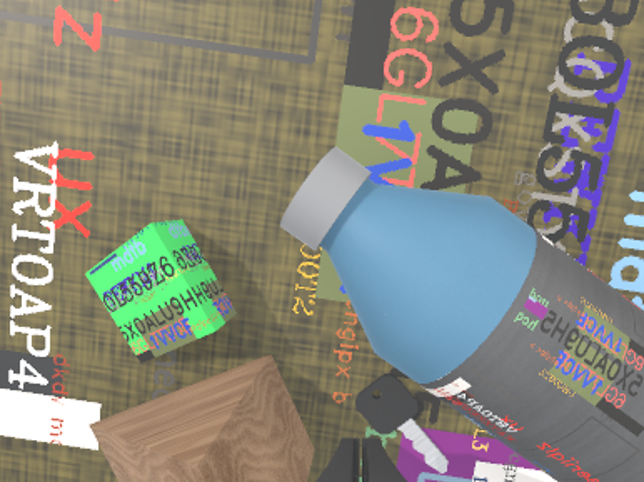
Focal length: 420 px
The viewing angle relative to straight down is 9 deg.
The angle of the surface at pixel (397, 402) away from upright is 90 deg.
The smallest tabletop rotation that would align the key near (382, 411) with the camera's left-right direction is 50 deg.
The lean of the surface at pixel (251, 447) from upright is 0 deg.
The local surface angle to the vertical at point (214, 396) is 0 deg.
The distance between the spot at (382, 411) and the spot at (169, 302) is 92 mm.
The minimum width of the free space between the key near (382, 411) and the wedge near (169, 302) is 59 mm.
